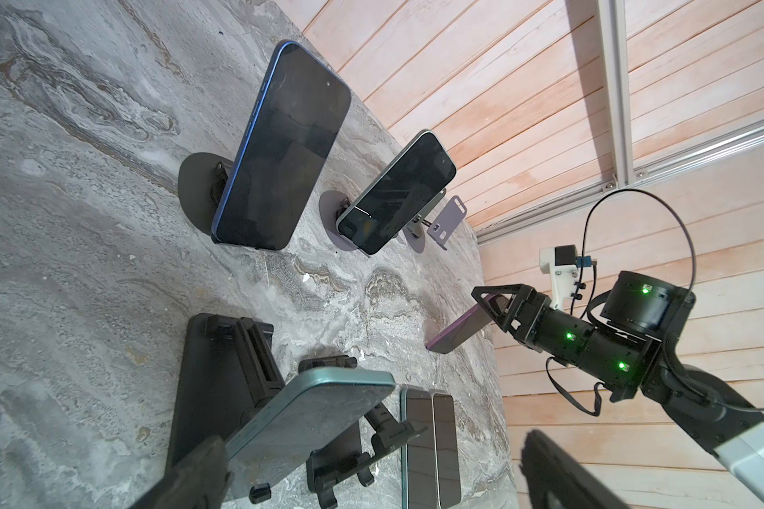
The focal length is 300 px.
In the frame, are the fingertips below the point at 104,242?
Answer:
Yes.
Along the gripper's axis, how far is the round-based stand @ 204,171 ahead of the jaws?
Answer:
22.0cm.
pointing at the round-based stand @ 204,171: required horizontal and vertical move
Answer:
Left by 15.3cm, up by 4.4cm.
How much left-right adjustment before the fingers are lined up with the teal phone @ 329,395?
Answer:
Left by 2.2cm.
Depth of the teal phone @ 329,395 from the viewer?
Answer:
14.6cm.
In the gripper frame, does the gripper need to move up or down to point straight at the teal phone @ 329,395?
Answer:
Down.
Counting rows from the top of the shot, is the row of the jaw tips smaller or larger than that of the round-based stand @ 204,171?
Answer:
Larger.
